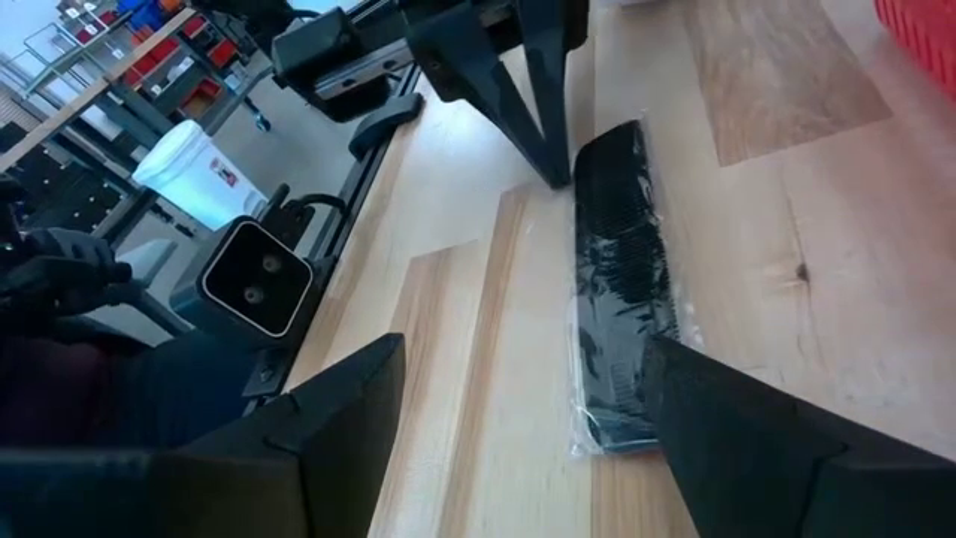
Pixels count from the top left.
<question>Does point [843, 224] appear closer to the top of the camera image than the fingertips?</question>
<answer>Yes</answer>
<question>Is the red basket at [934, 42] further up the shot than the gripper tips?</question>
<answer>Yes</answer>
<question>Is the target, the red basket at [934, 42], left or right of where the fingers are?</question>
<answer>Right</answer>
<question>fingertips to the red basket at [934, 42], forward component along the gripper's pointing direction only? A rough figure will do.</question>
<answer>Approximately 2 in</answer>
